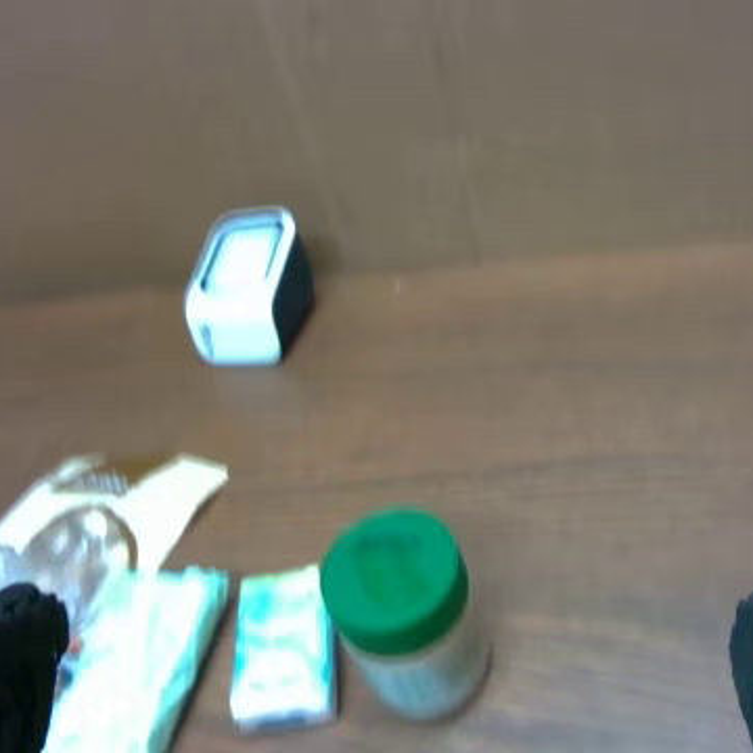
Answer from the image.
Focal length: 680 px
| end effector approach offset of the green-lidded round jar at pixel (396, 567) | 17 cm. |
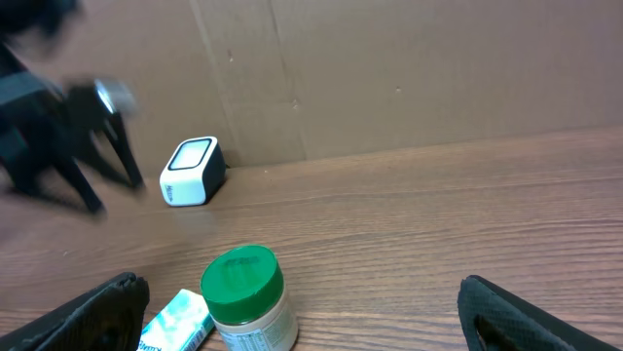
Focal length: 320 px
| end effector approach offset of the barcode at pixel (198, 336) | 13 cm. |
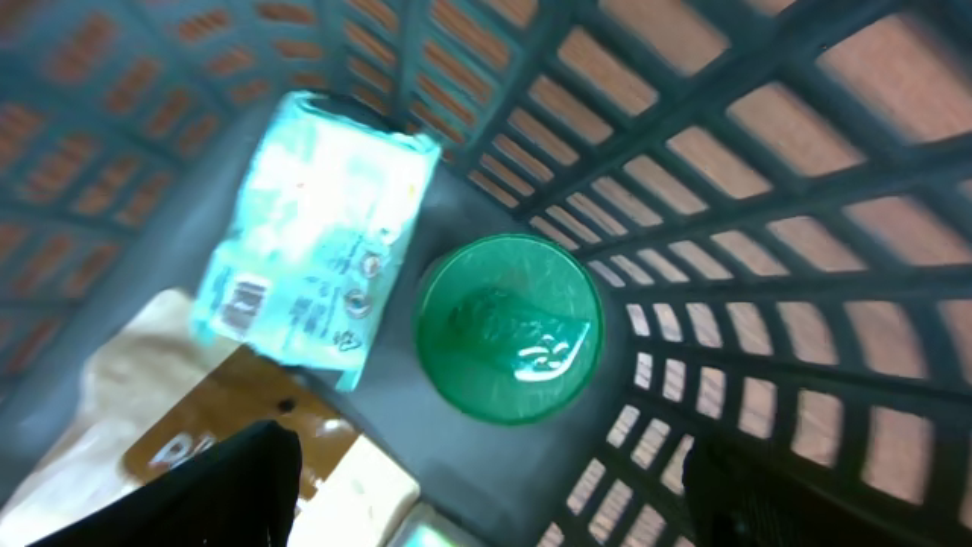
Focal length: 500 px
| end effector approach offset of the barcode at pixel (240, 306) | 11 cm. |
